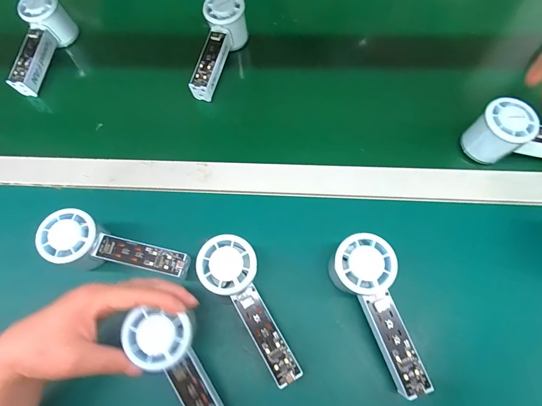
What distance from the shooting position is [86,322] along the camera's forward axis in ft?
0.868

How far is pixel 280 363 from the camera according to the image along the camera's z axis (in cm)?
30.6

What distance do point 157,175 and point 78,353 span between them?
0.226m

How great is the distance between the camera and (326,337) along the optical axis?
364 millimetres

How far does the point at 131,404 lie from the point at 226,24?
1.613 ft

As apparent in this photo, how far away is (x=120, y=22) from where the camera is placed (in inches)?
36.51

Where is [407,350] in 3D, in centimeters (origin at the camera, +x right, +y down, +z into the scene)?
(12.6, 13.7, 30.2)

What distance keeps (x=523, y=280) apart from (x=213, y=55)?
18.79 inches

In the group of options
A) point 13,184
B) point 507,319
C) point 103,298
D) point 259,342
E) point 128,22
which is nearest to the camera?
point 103,298

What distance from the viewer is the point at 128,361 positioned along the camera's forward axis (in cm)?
27.8

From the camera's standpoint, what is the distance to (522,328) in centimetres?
36.6

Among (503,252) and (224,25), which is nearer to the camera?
(503,252)

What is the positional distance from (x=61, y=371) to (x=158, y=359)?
0.239 feet

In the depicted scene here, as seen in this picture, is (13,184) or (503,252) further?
(13,184)

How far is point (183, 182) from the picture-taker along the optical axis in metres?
0.420

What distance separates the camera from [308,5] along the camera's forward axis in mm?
961

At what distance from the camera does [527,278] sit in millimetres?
372

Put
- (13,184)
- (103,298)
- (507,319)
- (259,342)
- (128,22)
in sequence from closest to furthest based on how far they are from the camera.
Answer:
(103,298) < (259,342) < (507,319) < (13,184) < (128,22)

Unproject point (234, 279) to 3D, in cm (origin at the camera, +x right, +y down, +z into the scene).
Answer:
(-3.6, 7.3, 31.2)

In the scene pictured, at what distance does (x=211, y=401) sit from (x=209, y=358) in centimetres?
5.7

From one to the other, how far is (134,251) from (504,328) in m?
0.426

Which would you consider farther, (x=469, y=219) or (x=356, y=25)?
(x=356, y=25)

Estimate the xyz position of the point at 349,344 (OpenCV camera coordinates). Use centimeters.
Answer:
(8.6, 15.7, 35.8)
